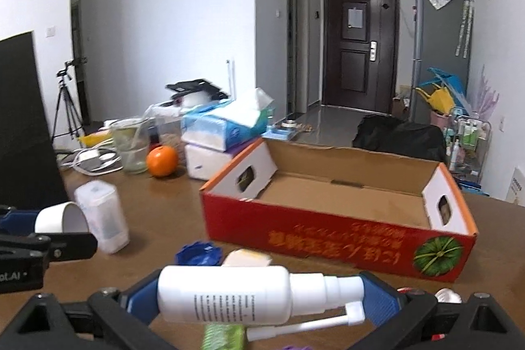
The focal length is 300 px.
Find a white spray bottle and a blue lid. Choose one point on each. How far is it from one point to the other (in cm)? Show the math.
White spray bottle: pixel (229, 297), depth ~ 11.5 cm
Blue lid: pixel (197, 255), depth ~ 34.6 cm
Difference across the image ~ 6.9 cm
Depth difference = 34.6 - 11.5 = 23.1 cm
Straight-line distance = sqrt(difference across the image**2 + depth difference**2) = sqrt(6.9**2 + 23.1**2) = 24.1 cm
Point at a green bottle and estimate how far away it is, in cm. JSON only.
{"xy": [222, 340], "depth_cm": 22.3}
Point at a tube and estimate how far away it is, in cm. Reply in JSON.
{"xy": [61, 220], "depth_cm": 16.7}
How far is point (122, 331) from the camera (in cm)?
6.5
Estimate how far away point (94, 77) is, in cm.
353.3
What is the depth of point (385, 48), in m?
3.832
